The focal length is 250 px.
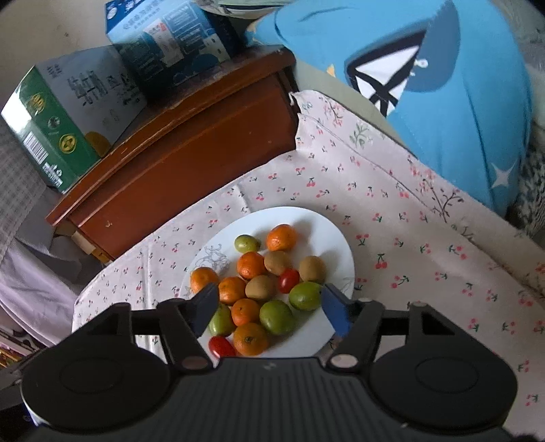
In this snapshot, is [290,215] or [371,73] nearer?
[371,73]

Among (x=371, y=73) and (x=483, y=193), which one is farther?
(x=371, y=73)

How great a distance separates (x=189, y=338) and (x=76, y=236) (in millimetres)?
631

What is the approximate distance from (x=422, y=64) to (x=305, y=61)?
0.191m

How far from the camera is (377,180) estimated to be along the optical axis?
9.86 inches

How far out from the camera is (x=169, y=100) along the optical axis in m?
0.351

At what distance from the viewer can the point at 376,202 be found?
264 mm

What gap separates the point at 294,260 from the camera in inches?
10.35

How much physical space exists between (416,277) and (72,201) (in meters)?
0.474

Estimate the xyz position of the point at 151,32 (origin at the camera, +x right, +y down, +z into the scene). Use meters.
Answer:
(-0.248, -0.413, 0.370)

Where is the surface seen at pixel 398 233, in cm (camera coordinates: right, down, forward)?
(13.2, 0.6, 23.6)

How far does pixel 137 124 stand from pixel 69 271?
0.440 metres

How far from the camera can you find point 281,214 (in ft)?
1.004

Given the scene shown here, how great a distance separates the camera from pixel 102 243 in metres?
0.406

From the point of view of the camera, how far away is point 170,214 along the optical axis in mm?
416

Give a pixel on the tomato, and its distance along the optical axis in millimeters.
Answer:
[221,346], 210 millimeters

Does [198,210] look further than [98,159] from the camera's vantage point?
Yes

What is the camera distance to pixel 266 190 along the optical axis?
1.198ft
